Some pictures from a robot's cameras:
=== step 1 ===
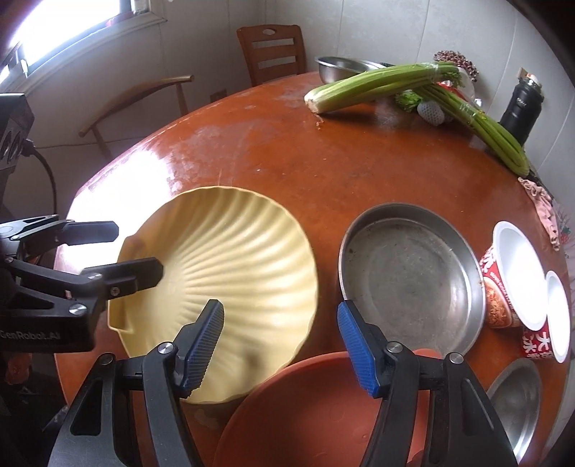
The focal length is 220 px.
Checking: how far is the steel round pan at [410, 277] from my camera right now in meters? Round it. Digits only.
0.16

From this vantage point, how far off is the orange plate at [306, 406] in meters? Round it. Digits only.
0.11

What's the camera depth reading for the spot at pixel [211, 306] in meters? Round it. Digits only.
0.11

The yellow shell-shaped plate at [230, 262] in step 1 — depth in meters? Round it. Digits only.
0.16

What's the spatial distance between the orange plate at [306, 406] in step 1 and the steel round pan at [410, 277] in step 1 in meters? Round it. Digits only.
0.13

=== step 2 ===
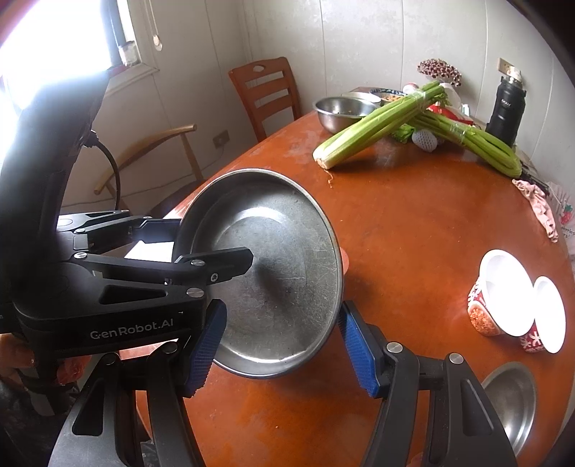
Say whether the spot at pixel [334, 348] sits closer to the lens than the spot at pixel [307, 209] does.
No.

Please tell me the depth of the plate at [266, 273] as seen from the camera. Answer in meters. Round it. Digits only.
0.15

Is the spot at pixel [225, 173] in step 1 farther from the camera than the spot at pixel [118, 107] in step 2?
No.

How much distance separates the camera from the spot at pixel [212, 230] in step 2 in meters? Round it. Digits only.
0.17

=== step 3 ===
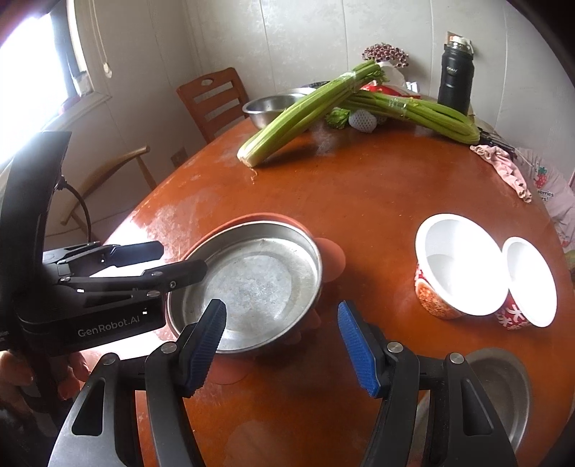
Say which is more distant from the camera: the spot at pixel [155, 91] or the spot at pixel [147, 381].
spot at pixel [155, 91]

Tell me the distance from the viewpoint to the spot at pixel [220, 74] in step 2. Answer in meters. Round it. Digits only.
0.90

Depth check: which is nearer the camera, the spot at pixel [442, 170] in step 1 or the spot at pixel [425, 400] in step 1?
spot at pixel [425, 400] in step 1

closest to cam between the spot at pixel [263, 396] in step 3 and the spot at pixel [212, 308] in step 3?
spot at pixel [212, 308] in step 3

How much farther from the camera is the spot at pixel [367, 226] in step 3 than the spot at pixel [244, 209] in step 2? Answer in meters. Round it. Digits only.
0.10

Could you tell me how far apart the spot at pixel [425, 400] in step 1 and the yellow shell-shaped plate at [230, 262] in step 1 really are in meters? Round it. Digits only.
0.16

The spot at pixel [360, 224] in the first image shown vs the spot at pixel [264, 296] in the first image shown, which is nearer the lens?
spot at pixel [264, 296] in the first image shown

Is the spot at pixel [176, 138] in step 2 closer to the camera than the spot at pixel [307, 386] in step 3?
No.

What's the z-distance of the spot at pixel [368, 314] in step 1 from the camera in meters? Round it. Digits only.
0.14

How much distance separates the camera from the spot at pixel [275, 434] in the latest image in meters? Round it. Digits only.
0.13

